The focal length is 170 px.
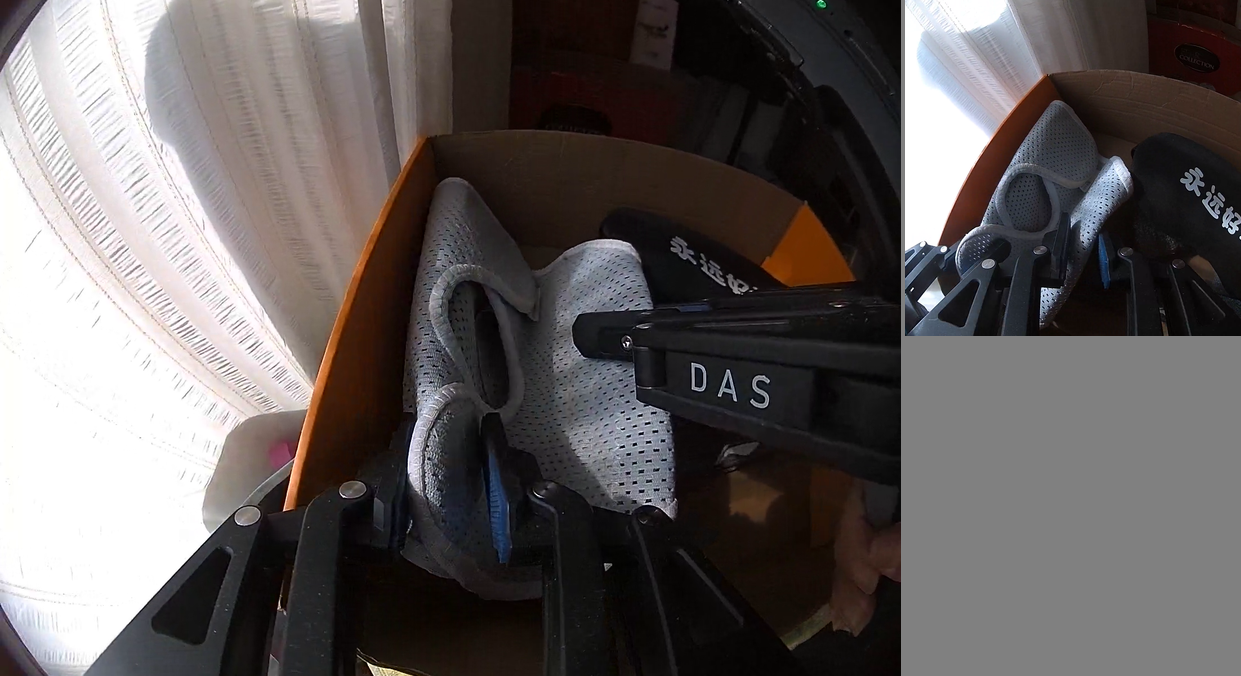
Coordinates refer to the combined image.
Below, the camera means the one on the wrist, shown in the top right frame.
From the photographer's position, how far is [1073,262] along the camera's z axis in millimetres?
97

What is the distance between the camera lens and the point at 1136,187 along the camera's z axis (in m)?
0.107

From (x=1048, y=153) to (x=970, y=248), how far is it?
0.103 metres

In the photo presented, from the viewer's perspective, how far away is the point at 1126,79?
0.125 meters

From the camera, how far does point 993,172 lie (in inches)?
5.80

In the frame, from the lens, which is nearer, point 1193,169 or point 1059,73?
point 1193,169

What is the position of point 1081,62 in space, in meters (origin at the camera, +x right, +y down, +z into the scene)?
(0.009, -0.123, 0.172)

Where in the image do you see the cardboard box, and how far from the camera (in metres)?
(1169, 100), 0.117 metres

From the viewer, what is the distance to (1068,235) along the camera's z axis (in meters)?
0.098

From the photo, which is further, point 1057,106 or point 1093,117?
point 1093,117

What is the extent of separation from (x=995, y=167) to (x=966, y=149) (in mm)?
160

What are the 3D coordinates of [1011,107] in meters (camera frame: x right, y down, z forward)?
(-0.083, -0.081, 0.211)

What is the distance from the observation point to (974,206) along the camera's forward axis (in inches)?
5.41

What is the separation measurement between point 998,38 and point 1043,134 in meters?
0.112

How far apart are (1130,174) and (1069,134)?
0.235 ft

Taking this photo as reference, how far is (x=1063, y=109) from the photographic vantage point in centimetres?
15.9

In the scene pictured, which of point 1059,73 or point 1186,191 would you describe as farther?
point 1059,73

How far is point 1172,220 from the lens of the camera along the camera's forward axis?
0.308 feet
